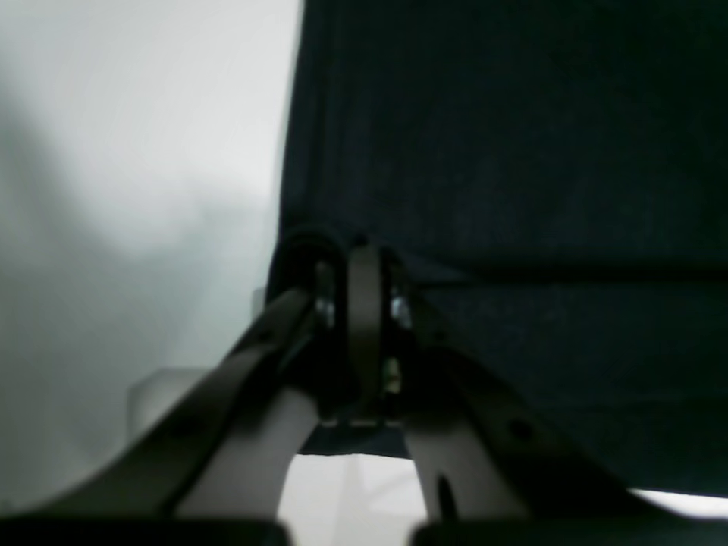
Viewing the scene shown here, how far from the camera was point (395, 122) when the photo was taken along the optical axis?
0.151m

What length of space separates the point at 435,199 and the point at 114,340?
0.446 feet

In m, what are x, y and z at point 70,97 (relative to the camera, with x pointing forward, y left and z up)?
(0.172, 0.125, 0.075)

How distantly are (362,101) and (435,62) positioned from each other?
0.031m

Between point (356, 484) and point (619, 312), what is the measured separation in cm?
11.3

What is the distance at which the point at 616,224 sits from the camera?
0.151 metres

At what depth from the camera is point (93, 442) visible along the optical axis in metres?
0.157

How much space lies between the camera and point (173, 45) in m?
0.169

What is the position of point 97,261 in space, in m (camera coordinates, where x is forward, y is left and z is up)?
(0.164, 0.108, 0.005)

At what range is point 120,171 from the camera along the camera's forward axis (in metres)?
0.166

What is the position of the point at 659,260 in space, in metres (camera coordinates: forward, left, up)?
(0.150, -0.106, 0.004)

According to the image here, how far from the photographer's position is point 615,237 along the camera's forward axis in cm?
15.1

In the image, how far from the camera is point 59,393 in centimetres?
16.0

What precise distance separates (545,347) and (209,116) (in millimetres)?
156

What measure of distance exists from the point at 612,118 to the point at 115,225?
0.644 feet

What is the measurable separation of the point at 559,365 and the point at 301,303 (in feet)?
0.333

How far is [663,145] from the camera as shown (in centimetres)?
15.3

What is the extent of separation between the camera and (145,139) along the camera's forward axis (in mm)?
166
